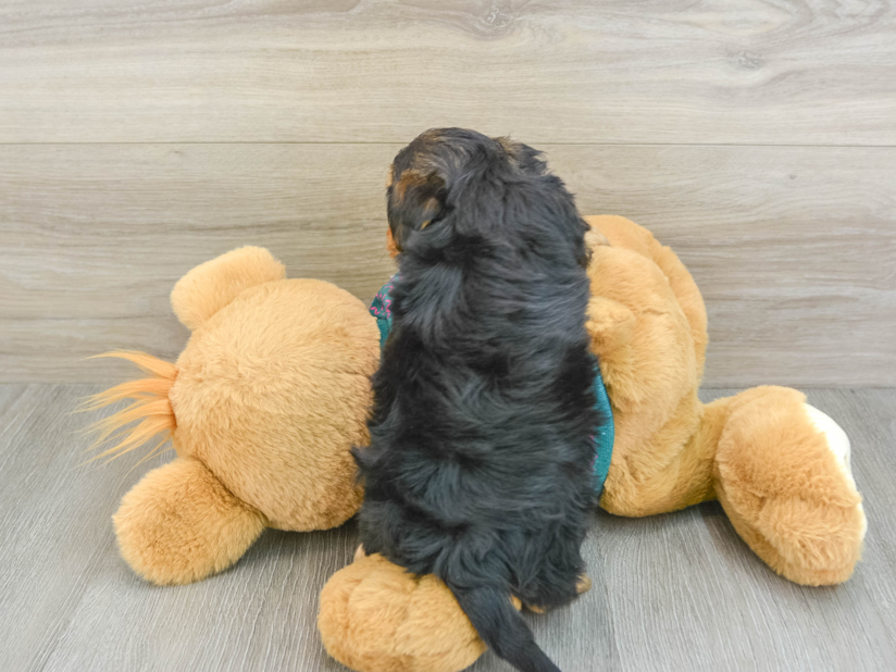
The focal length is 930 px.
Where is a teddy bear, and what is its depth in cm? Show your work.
Pixel: (319, 396)
Edge pixels: (101, 428), (846, 445)
Apparent size = sqrt((846 - 101)^2 + (445 - 428)^2) = 745 px
True size ≈ 56.0 cm
Depth = focal length * true size / apparent size = 930 * 56.0 / 745 = 69.9 cm
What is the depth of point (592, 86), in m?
0.833
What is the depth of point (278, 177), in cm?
86.2
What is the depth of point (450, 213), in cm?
60.8
